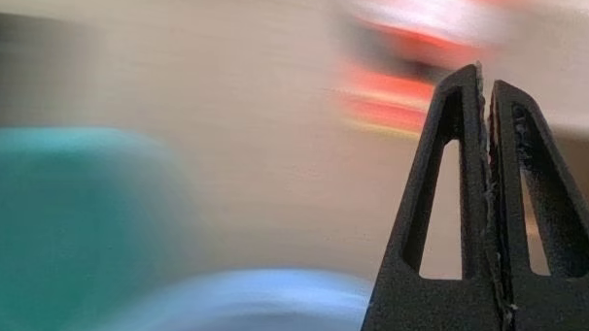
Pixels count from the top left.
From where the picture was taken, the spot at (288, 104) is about 43.7 centimeters away.
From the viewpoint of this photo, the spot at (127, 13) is 46.9 centimeters away.
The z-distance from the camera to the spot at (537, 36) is 44.2 centimeters.
